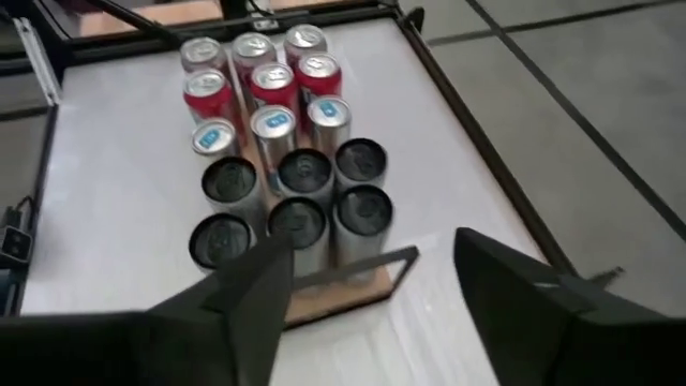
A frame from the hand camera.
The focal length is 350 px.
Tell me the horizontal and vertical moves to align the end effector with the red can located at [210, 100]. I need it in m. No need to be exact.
Left by 0.18 metres / up by 0.01 metres
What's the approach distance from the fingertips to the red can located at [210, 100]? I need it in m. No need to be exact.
0.36 metres
